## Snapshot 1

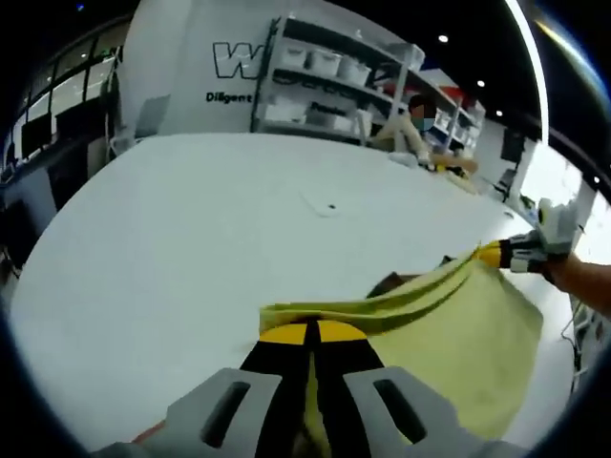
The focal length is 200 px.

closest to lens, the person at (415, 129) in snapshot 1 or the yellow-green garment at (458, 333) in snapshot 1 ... the yellow-green garment
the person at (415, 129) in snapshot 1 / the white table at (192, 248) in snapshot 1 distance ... 142.9 centimetres
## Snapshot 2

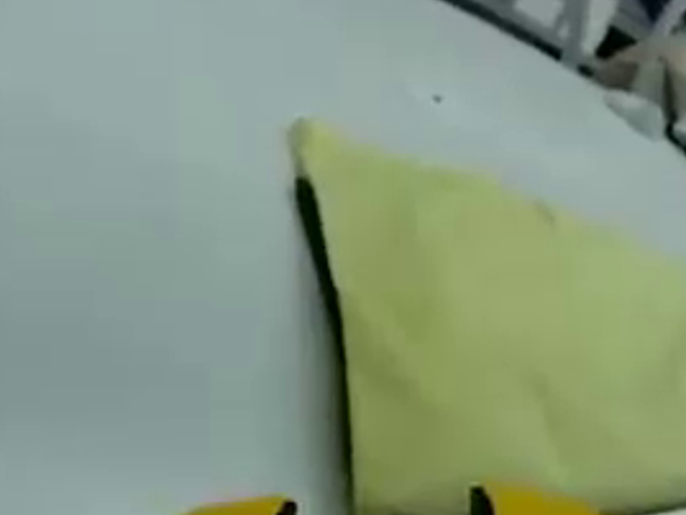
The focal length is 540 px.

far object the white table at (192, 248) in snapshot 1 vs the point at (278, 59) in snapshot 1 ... the point at (278, 59) in snapshot 1
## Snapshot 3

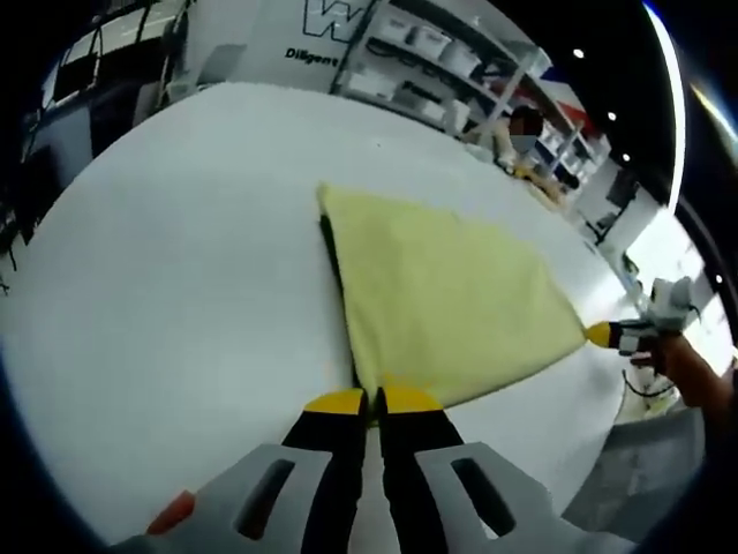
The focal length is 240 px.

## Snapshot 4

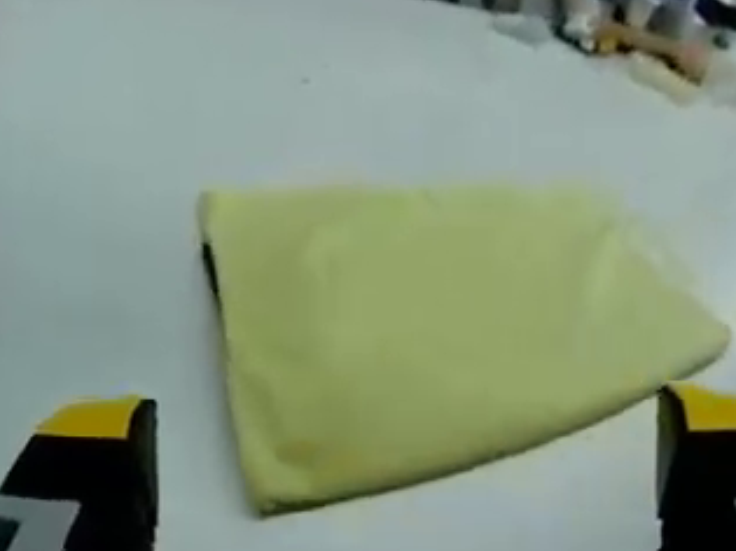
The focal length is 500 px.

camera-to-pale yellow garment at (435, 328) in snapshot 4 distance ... 28.7 centimetres
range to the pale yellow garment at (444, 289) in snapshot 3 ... 20.4 centimetres
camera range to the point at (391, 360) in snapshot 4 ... 26.3 centimetres
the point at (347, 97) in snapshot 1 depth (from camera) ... 229.7 centimetres
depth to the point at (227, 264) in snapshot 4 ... 28.4 centimetres
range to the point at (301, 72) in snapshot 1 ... 141.1 centimetres
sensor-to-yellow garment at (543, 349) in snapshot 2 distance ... 23.1 centimetres
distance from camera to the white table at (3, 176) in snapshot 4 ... 28.3 centimetres
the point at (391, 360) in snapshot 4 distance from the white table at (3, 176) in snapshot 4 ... 29.5 centimetres
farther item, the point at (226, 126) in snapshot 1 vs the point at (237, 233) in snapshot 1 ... the point at (226, 126) in snapshot 1
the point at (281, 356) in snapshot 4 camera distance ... 24.8 centimetres
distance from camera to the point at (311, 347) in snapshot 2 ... 18.7 centimetres
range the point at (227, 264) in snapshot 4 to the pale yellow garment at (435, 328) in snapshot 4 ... 12.6 centimetres
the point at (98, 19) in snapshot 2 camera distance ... 30.5 centimetres
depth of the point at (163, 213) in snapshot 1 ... 20.5 centimetres
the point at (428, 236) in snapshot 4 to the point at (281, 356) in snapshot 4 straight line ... 14.9 centimetres
